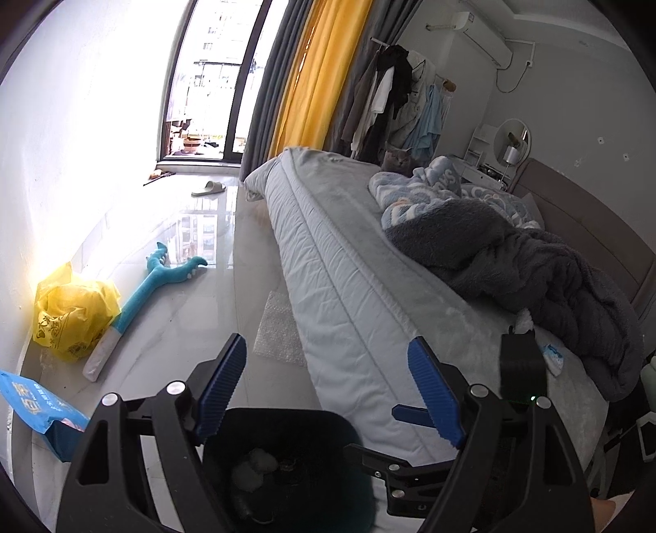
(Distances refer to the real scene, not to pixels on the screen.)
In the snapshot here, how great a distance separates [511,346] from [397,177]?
589 mm

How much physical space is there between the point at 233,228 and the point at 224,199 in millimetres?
360

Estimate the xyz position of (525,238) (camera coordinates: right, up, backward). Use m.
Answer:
(0.454, 0.078, -0.442)

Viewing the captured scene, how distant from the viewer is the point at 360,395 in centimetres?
32.7

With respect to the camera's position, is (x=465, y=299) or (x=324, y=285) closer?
(x=465, y=299)

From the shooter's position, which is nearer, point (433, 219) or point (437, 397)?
point (437, 397)

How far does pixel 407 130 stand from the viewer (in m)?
1.796

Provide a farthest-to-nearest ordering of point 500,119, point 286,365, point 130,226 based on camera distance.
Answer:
point 500,119 > point 130,226 > point 286,365

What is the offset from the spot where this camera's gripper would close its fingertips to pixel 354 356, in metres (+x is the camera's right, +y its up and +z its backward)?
(0.041, -0.089, -0.228)

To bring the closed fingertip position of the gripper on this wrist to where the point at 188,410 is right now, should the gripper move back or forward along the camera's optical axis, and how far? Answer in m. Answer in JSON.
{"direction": "back", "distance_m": 0.061}

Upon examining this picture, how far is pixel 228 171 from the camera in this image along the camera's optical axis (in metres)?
1.802

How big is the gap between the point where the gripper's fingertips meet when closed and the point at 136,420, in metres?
0.100

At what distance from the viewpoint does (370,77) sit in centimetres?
135.0

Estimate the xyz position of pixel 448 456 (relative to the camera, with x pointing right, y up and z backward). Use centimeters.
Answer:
(13.1, -19.8, -19.2)

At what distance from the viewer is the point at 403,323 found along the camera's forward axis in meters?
0.316

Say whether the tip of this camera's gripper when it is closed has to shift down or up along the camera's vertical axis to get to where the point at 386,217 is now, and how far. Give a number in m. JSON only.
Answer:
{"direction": "up", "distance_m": 0.138}

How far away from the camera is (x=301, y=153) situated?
0.924m

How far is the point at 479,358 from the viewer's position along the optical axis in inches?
10.61

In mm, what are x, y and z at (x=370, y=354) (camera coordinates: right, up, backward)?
(62, -116, -337)

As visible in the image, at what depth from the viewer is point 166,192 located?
52.47 inches

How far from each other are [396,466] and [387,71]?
6.342 feet

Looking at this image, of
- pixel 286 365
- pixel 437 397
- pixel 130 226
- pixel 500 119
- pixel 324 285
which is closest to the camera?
pixel 437 397

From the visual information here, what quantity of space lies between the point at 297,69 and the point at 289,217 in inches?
54.06

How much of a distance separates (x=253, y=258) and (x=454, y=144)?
2.322 meters

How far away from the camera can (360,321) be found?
0.370 meters

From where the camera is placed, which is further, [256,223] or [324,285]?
[256,223]

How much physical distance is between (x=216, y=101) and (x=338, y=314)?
8.899 feet
